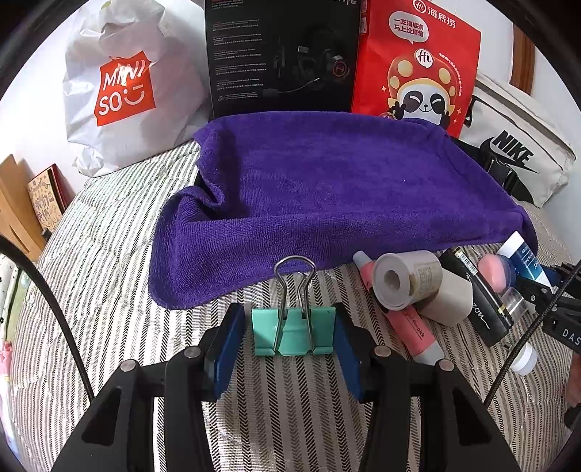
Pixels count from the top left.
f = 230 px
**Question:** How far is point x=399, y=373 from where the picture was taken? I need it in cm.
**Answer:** 5.8

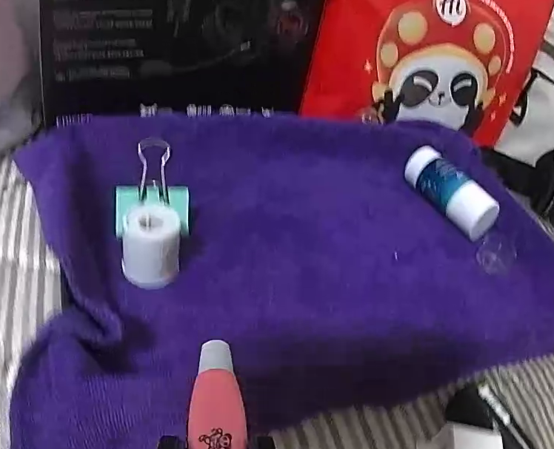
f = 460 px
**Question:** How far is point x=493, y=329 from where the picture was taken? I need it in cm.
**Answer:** 20.7

